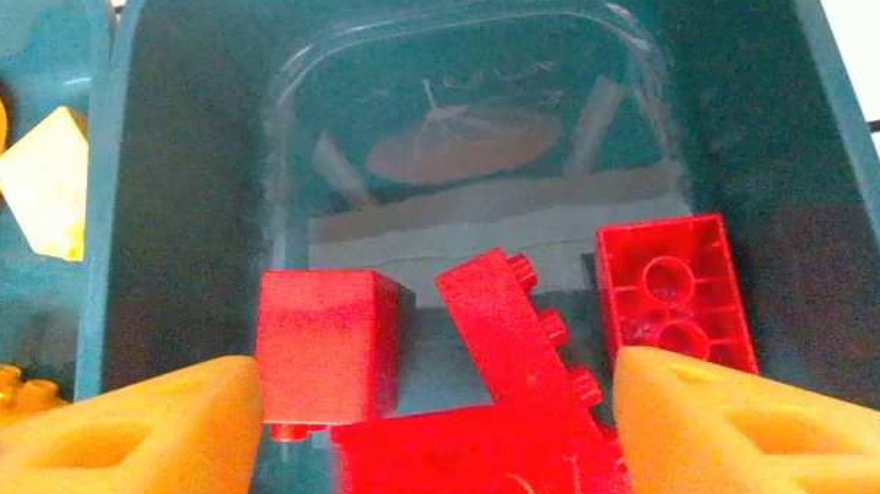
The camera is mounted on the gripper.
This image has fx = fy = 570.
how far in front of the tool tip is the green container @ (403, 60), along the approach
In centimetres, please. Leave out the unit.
13
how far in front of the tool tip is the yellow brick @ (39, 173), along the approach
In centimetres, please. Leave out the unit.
10
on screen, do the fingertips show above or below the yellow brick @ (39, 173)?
below
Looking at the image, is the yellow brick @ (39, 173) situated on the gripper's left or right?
left
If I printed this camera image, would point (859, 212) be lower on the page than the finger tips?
no
